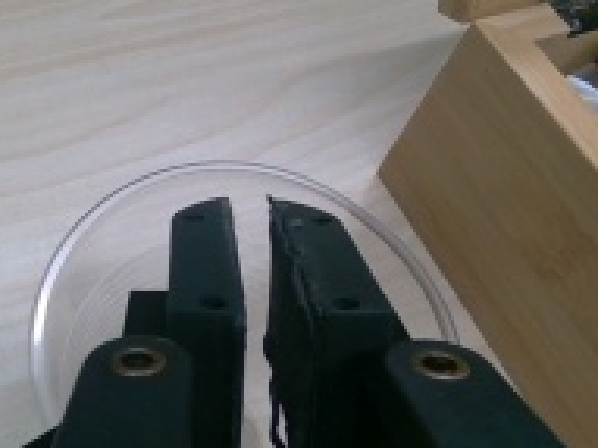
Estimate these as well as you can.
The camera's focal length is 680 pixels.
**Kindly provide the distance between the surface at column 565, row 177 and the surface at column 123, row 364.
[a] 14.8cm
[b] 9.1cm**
[a] 14.8cm

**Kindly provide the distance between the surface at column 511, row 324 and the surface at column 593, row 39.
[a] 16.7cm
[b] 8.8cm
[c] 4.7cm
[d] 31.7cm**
[b] 8.8cm

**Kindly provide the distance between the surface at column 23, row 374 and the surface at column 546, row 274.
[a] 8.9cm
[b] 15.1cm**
[b] 15.1cm

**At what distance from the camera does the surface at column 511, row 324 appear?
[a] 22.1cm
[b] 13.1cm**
[a] 22.1cm

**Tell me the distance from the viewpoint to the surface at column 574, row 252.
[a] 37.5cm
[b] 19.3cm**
[b] 19.3cm

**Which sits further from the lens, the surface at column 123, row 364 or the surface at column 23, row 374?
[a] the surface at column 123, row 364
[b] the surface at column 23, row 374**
[b] the surface at column 23, row 374

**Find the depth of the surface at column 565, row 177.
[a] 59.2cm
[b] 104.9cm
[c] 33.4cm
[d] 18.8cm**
[d] 18.8cm

